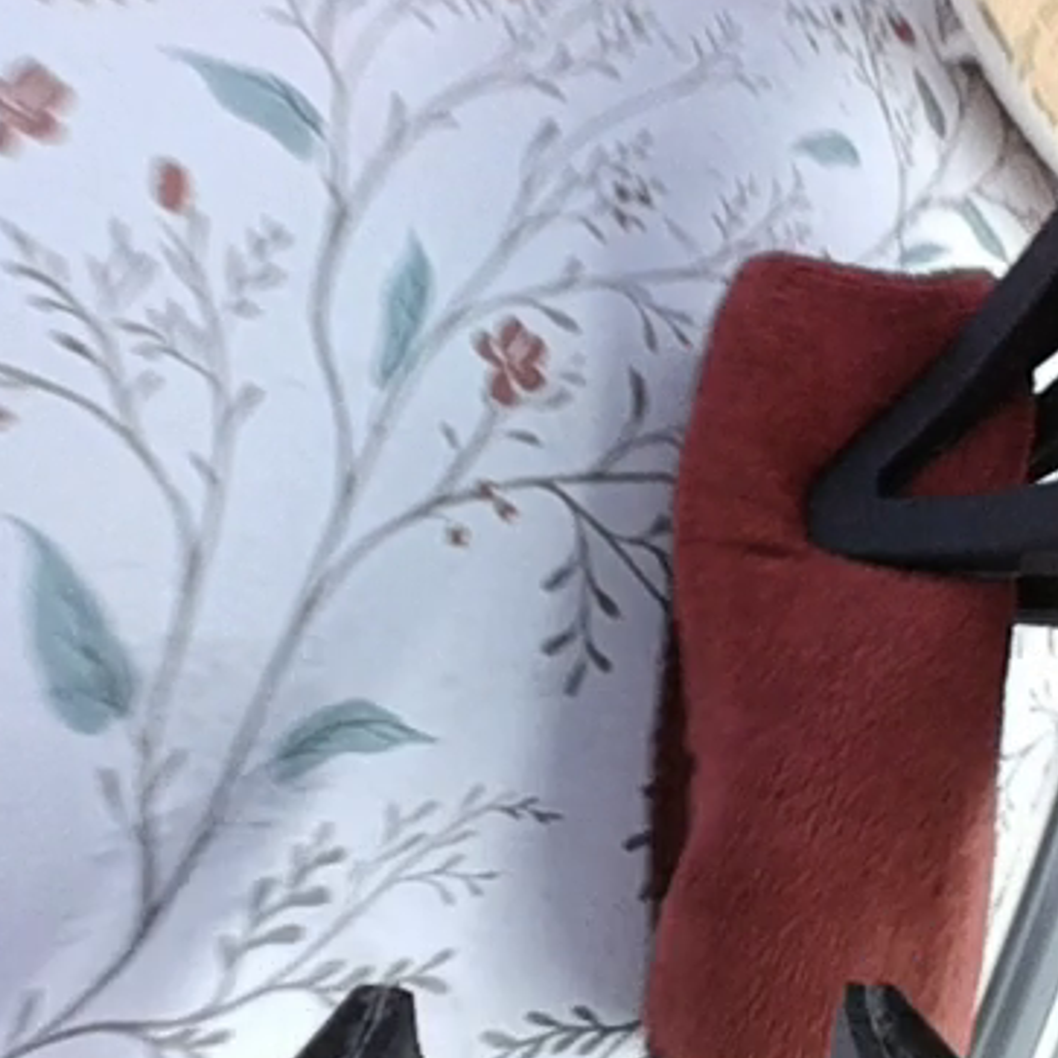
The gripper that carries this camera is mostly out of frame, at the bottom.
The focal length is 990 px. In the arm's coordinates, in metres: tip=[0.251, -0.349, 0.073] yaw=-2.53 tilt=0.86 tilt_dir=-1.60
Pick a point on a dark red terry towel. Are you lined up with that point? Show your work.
Dark red terry towel: pixel (829, 715)
Going straight down, the gripper lands at: (395, 925)
Gap right in the picture ≈ 0.050 m
Gap up in the picture ≈ 0.033 m
Picture right, in the arm's axes = (cos(yaw), sin(yaw)) = (cos(-2.53), sin(-2.53)) = (-0.819, -0.574)
Picture up, in the arm's axes = (-sin(yaw), cos(yaw)) = (0.574, -0.819)
Move = gap right × picture right + gap up × picture up = 0.050 × (-0.819, -0.574) + 0.033 × (0.574, -0.819) = (-0.022, -0.056) m
New position = tip + move = (0.251, -0.349) + (-0.022, -0.056) = (0.229, -0.405) m
Length of the move = √((-0.022)² + (-0.056)²) = 0.060 m
Lined up (within 0.02 m)? 0.060 ≥ 0.02, so no
